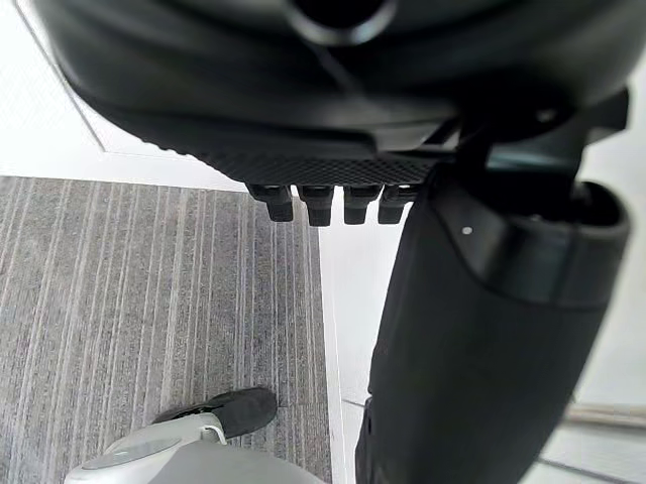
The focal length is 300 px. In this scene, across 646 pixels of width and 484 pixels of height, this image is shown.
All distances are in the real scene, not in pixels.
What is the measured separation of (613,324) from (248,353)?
1.836 feet

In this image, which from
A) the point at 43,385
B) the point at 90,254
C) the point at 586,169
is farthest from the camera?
the point at 90,254

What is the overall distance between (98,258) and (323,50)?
26.82 inches

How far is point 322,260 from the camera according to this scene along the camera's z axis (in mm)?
644

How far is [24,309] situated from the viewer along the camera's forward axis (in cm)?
50.8

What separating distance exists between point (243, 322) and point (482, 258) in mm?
593

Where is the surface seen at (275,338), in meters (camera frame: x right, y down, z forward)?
(-0.123, 0.160, 0.597)

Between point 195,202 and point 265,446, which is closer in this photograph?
point 265,446

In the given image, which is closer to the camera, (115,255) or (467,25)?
(467,25)

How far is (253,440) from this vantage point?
21.03 inches

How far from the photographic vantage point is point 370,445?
0.084 meters

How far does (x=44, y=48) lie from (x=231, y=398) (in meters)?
0.549

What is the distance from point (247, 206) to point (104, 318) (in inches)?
13.27

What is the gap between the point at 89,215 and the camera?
580 mm

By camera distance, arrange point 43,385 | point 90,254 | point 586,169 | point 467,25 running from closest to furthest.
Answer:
point 467,25, point 586,169, point 43,385, point 90,254

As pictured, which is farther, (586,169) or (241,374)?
(241,374)

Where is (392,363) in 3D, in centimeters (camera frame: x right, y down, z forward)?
(1.3, 2.5, 7.1)

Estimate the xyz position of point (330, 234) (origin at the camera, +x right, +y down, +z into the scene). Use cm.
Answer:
(-1.3, -4.5, 58.1)

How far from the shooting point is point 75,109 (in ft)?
1.460

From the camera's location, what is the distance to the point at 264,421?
0.539 metres

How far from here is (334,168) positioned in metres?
0.074

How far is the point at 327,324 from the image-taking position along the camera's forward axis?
23.36 inches

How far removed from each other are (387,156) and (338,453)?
56.7 centimetres
